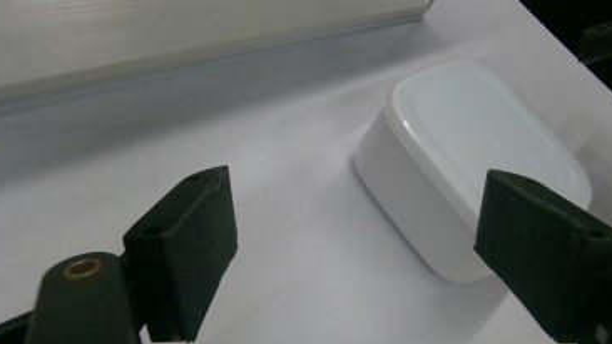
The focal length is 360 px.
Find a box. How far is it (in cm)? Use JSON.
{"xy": [472, 142], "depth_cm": 20.3}
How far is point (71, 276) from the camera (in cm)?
6.9
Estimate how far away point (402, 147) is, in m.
0.19
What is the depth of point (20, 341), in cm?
6.4
